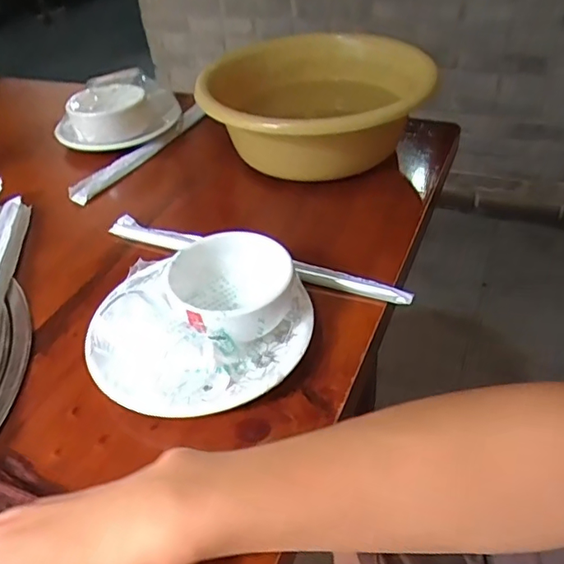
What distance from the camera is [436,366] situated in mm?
1301

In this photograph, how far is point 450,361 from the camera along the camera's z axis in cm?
131.7

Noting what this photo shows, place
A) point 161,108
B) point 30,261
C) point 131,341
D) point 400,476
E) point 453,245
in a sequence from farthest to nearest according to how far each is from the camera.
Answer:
point 453,245 → point 161,108 → point 30,261 → point 131,341 → point 400,476

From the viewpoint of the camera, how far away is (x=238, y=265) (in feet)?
1.267

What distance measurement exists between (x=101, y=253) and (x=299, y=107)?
1.189 ft

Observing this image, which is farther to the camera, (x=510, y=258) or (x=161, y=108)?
(x=510, y=258)

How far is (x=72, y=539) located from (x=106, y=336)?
152mm

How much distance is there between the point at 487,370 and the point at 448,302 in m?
0.207

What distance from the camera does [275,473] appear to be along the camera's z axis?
247 millimetres

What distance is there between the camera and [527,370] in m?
1.372

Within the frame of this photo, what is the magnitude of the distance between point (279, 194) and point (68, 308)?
0.232 metres

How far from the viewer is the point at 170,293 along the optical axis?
1.215 ft

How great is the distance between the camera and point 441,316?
1347 millimetres

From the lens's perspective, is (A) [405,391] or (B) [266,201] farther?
(A) [405,391]

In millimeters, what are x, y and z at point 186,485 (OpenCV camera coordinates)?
(-45, 95, 249)

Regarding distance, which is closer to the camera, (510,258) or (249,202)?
(249,202)

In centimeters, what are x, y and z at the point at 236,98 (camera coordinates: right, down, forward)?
(-6.2, -25.1, 72.6)

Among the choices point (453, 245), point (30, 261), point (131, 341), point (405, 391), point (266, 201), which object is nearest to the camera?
point (131, 341)

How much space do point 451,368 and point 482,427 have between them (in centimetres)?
111.0

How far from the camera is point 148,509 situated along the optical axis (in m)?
0.240

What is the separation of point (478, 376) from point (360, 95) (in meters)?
0.891

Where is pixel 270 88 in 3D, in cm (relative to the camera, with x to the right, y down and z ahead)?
(-1.5, -25.7, 70.6)

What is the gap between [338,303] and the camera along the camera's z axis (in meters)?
0.439
